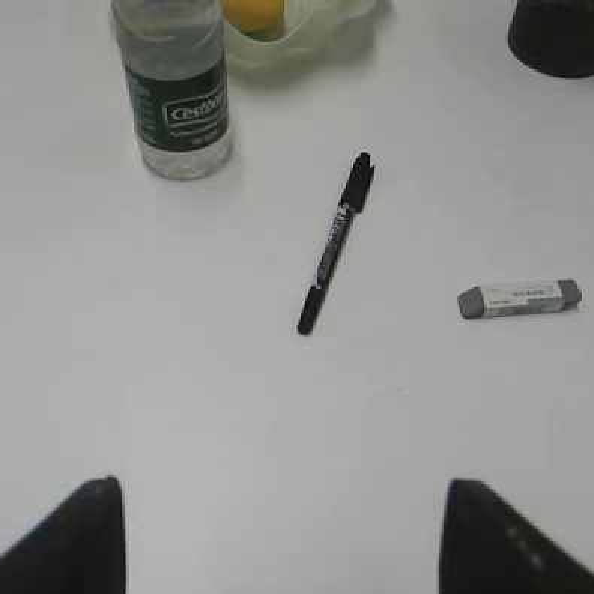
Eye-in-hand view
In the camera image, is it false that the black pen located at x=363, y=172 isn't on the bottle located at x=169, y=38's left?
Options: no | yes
no
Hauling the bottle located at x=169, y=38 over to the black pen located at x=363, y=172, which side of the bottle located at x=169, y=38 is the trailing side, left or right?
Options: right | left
left
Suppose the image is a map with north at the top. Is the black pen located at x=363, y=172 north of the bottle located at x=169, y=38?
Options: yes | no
no
